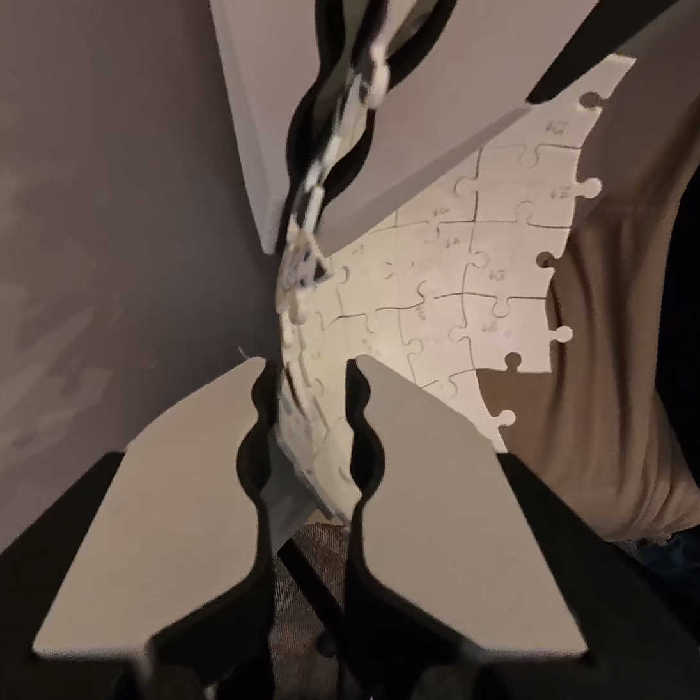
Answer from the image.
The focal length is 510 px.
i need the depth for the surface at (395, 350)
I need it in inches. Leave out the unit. 7
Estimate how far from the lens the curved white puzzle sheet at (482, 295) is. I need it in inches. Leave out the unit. 7
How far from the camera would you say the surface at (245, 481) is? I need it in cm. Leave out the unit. 9
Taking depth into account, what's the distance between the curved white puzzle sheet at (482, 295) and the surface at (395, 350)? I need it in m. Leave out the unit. 0.04
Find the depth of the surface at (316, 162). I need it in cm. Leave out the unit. 10
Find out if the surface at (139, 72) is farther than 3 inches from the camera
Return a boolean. True
